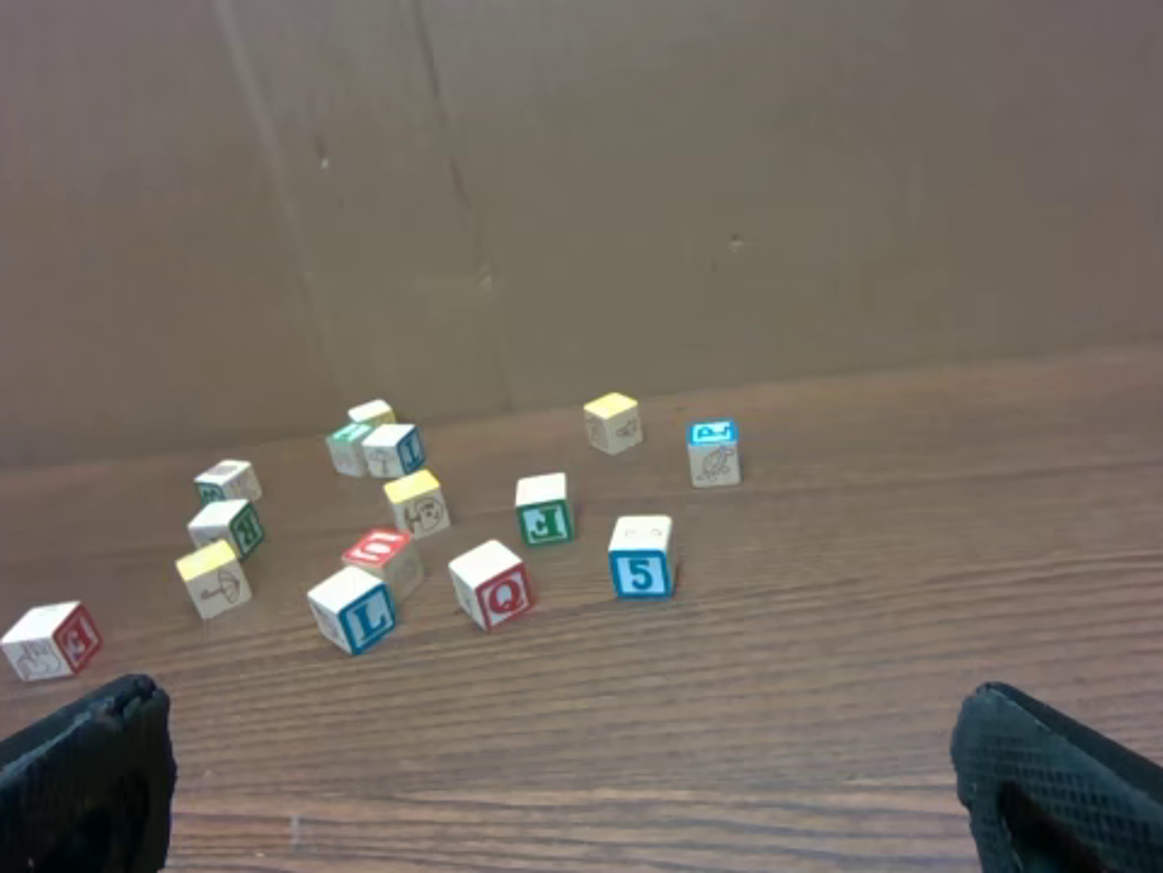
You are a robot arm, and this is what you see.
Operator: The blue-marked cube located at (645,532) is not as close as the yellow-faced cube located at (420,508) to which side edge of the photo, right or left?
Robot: Left
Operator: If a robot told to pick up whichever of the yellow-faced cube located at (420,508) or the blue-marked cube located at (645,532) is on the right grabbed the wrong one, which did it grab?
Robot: The yellow-faced cube
